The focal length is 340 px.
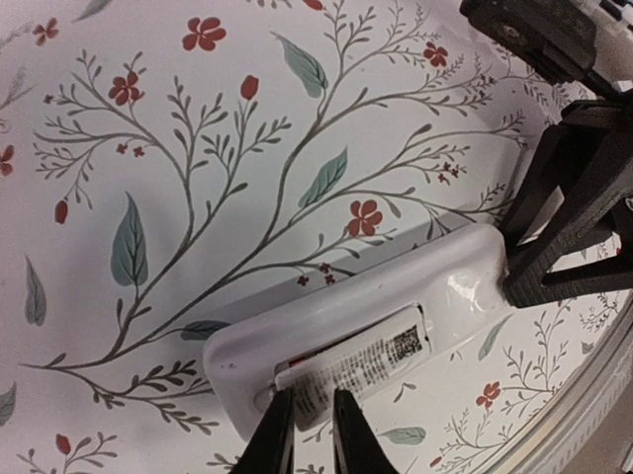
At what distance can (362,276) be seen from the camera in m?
0.121

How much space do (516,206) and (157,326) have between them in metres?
0.160

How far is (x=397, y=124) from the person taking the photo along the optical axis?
13.3cm

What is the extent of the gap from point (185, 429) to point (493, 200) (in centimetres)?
17.4

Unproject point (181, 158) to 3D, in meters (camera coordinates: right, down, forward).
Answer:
(-0.046, -0.026, 0.110)

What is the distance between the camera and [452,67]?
5.57 inches

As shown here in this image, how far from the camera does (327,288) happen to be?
12.0 centimetres

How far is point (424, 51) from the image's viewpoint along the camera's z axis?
5.37 inches

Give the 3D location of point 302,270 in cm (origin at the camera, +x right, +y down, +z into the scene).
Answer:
(-0.4, 1.4, 12.5)

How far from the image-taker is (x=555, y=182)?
0.432 ft

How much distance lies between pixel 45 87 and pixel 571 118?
230mm

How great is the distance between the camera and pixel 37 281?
9.5 centimetres

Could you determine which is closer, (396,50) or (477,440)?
(396,50)

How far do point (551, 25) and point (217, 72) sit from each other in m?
0.123

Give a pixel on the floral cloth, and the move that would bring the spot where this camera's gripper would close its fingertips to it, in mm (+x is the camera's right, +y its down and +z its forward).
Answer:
(199, 148), offset (-40, -82, 19)

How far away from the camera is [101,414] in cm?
10.3

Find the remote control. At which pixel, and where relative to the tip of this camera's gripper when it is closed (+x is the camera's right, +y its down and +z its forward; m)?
[336, 316], offset (0.007, -0.024, 0.017)

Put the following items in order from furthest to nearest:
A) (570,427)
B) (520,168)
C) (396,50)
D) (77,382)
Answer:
1. (570,427)
2. (520,168)
3. (396,50)
4. (77,382)

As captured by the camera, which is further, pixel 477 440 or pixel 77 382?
pixel 477 440
